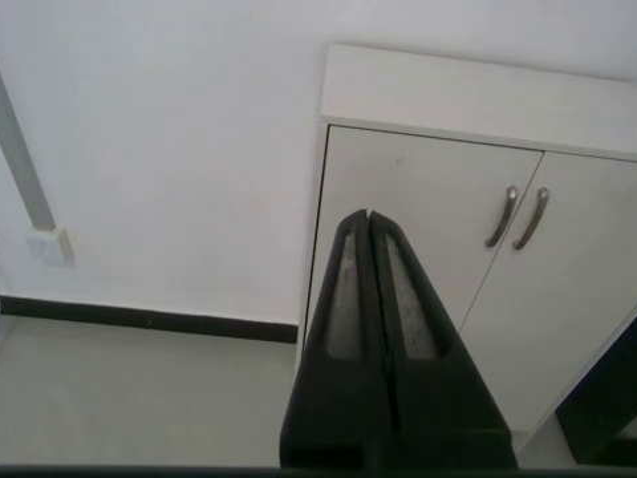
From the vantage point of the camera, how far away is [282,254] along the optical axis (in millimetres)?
612

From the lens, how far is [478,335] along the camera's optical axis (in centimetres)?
43.3

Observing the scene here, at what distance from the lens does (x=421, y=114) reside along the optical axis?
303 mm

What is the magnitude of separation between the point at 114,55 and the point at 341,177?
0.304m

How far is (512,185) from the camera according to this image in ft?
1.047

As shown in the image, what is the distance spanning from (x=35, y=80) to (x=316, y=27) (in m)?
0.310

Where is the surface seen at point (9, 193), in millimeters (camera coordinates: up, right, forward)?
(59, -397, 566)

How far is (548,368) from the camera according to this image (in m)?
0.466

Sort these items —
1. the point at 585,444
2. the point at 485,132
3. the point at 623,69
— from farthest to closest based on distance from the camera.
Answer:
the point at 585,444 > the point at 623,69 > the point at 485,132

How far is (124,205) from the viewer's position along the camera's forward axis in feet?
1.870

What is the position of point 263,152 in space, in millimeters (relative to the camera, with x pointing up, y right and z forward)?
(102, -65, 513)

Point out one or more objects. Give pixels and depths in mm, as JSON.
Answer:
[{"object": "cabinet", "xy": [508, 120], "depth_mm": 318}]

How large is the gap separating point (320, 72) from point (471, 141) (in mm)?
218

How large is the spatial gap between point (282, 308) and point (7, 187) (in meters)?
0.402

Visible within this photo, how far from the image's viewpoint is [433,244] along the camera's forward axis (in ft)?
1.171

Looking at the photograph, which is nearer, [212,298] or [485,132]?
[485,132]

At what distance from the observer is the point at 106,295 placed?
67.7 centimetres

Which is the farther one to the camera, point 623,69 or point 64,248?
point 64,248
